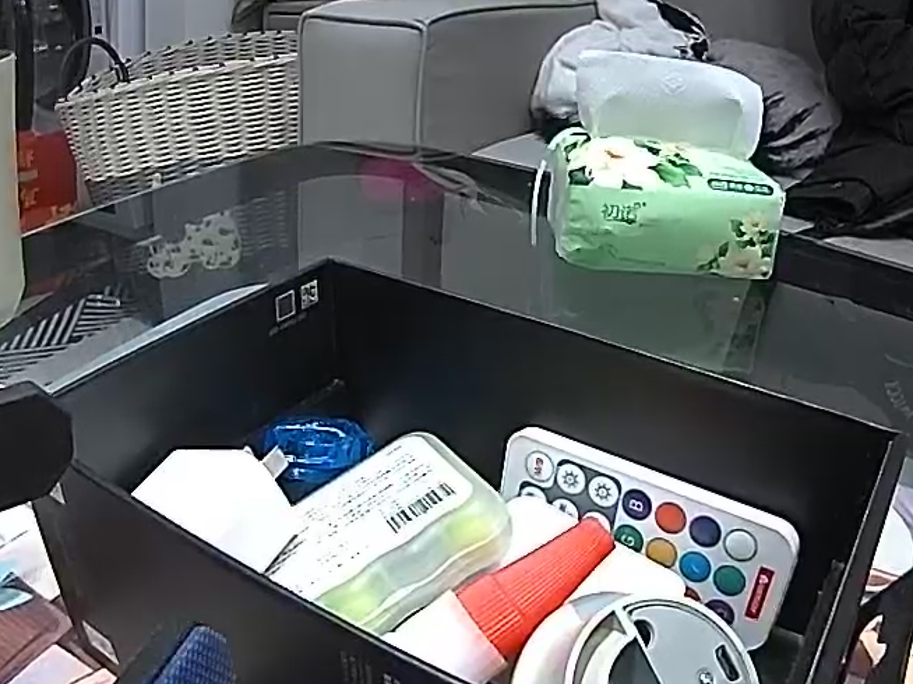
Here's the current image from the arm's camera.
Q1. If the green tissue pack were pushed to the left in the image, would it end up nearer the photo's centre?
A1. yes

Q2. If the goal is to get the green tissue pack farther from the photo's vertical midline, should I tap its left or right side?
A2. left

